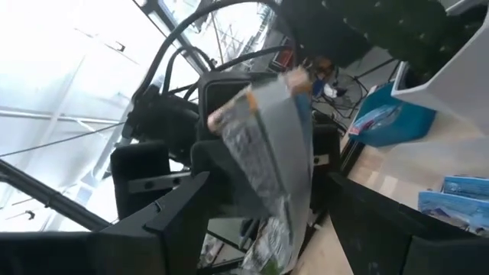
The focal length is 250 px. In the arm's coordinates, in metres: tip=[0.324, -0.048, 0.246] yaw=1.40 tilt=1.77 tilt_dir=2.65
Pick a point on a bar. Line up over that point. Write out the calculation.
Bar: at (267, 145)
Going straight down, the gripper lands at: (283, 189)
Gap right in the image ≈ 0.012 m, after correcting for the viewing angle (in raw pixels, the point is left of the landing spot)
Gap up in the image ≈ -0.007 m, after correcting for the viewing angle (in raw pixels, the point is above the landing spot)
Image right, in the arm's axes = (cos(yaw), sin(yaw)) = (cos(1.40), sin(1.40)) = (0.170, 0.985)
Image up, in the arm's axes = (-sin(yaw), cos(yaw)) = (-0.985, 0.170)
Move = gap right * image right + gap up * image up = 0.012 * (0.170, 0.985) + (-0.007) * (-0.985, 0.170) = (0.009, 0.011) m
Target = tip + move = (0.324, -0.048) + (0.009, 0.011) = (0.333, -0.037) m
Length of the move = sqrt(0.009^2 + 0.011^2) = 0.014 m
Lined up before moving (within 0.02 m)? 0.014 < 0.02, so yes
